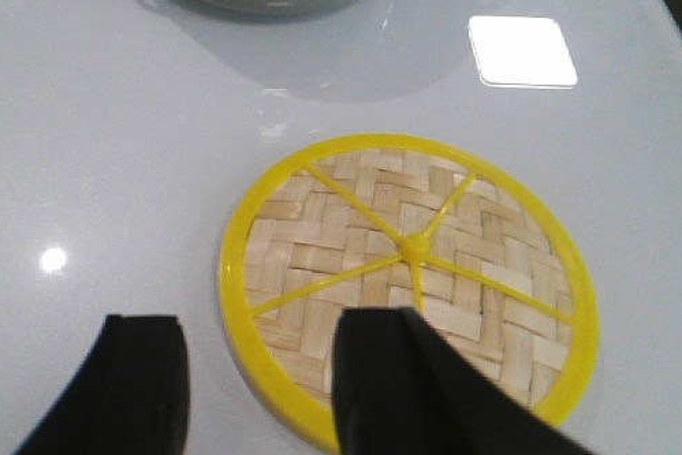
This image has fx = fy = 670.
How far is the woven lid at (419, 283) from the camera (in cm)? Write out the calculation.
Actual size: about 21.9 cm
Edge pixels: (223, 309), (582, 262)
Apparent size = sqrt((582 - 223)^2 + (309 - 262)^2) = 362 px
Distance = focal length * actual size / apparent size = 670 * 21.9 / 362 = 40.5 cm
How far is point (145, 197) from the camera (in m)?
0.448
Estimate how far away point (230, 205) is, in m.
0.447
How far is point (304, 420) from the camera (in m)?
0.345
